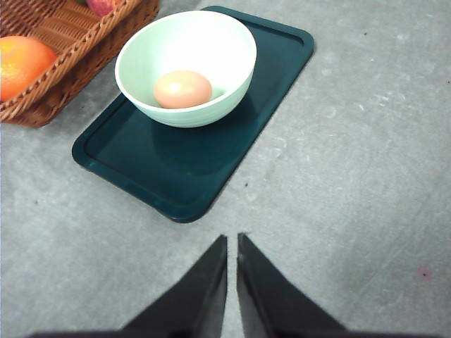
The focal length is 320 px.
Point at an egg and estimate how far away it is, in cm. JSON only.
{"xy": [184, 88], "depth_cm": 29.8}
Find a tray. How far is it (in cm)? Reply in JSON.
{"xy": [176, 169], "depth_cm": 30.7}
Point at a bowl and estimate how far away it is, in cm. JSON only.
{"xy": [207, 42], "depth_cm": 34.2}
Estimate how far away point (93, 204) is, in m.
0.302
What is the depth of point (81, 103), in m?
0.369
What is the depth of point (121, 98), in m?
0.360
